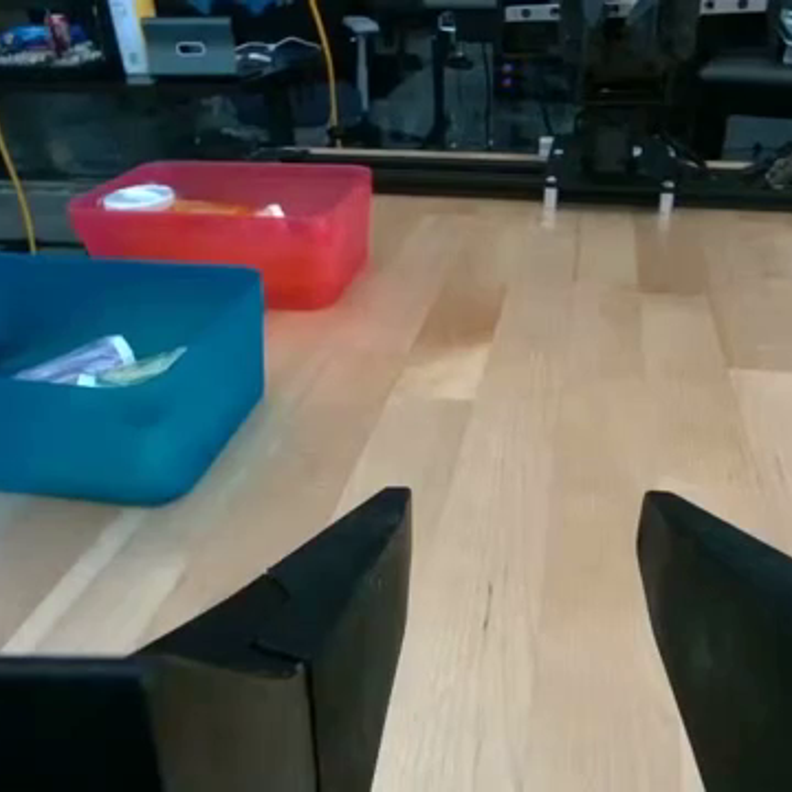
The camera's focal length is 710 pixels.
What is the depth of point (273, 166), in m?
0.543
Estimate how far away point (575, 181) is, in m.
0.677
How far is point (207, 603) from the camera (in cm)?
26.9
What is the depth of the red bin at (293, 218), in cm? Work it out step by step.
Actual span ≈ 19.8 cm
Opposite edges: (72, 228), (367, 239)
Span in the image = √((367 − 72)² + (239 − 228)²) = 295 px
Depth = focal length × actual span / span in the image = 710 × 19.8 / 295 = 47.7 cm
